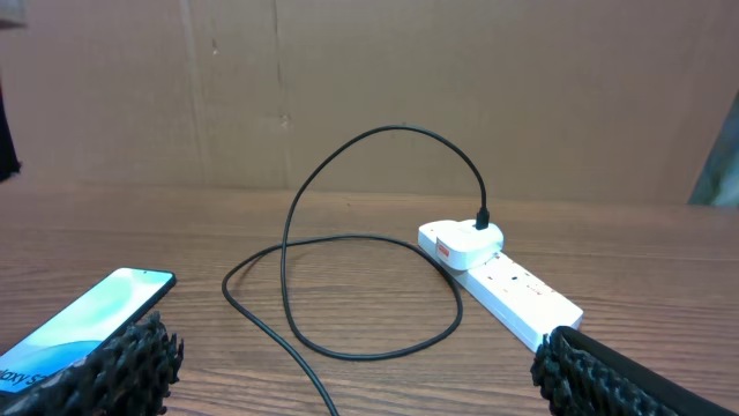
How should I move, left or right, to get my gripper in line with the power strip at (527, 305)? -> right
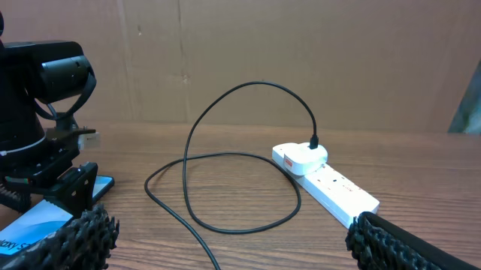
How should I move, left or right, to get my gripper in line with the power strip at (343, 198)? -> right
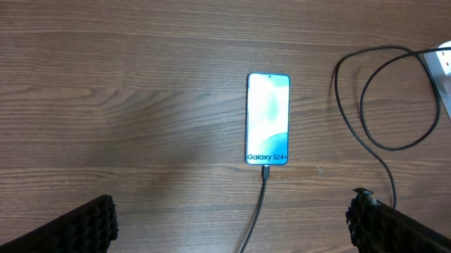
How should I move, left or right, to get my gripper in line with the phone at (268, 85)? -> right
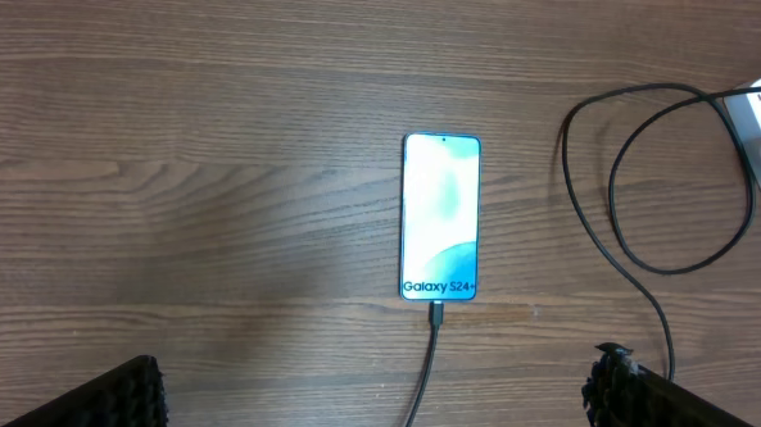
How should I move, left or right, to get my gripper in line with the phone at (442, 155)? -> right
